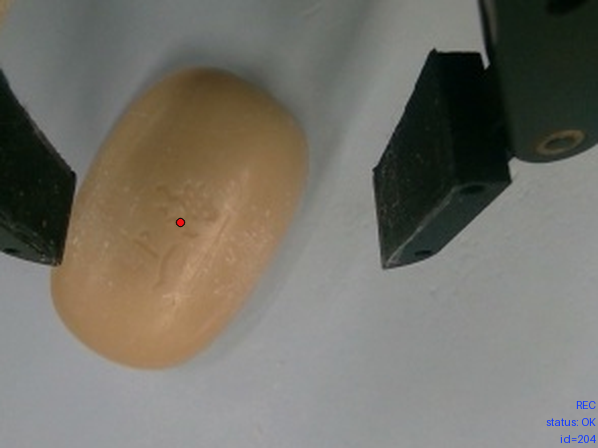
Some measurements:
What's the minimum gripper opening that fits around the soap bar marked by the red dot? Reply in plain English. To fit around the soap bar marked by the red dot, the fingers should spread 6.0 cm.
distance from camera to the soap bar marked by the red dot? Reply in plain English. The soap bar marked by the red dot has a depth from the camera of 12.2 cm.
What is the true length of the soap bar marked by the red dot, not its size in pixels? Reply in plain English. The true length of the soap bar marked by the red dot, not its pixel size, is 9.2 cm.
